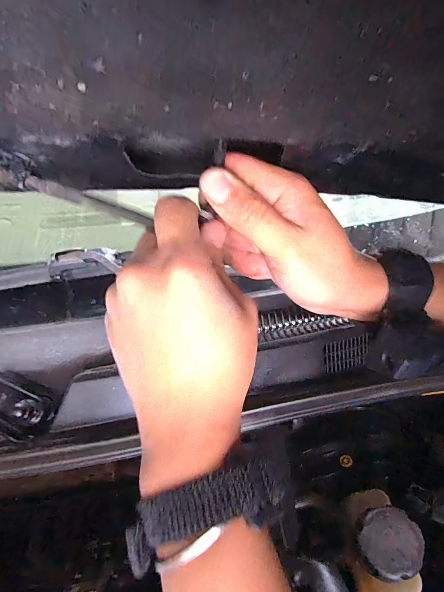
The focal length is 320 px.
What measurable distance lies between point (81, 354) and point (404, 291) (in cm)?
31.5

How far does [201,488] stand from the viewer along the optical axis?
124 mm

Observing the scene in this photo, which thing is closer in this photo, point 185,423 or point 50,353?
point 185,423

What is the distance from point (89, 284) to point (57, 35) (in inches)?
10.91

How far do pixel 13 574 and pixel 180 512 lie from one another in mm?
357

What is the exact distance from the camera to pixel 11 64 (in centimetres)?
13.6

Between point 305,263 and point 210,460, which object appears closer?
point 210,460

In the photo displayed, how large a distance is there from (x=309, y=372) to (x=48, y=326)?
28.1 cm

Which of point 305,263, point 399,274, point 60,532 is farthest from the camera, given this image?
point 60,532

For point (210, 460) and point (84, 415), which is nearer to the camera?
point (210, 460)

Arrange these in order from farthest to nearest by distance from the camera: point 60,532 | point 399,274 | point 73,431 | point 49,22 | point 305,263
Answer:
point 60,532
point 73,431
point 399,274
point 305,263
point 49,22

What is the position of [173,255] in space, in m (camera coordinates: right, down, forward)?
(-0.018, -0.015, 0.148)

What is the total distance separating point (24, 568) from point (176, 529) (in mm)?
356

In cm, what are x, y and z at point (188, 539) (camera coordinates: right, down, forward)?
(-1.3, 9.7, 11.5)

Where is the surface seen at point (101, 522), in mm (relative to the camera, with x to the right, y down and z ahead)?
(-161, 314, 421)

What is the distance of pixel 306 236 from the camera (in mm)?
180

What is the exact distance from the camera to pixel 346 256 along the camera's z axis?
0.19 m

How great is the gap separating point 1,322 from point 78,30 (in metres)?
0.33

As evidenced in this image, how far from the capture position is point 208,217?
19.1 cm

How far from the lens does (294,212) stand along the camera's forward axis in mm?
185

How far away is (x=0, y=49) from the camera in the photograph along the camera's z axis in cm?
13.2

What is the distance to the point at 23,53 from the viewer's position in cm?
13.3

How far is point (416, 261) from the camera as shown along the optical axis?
0.682 feet
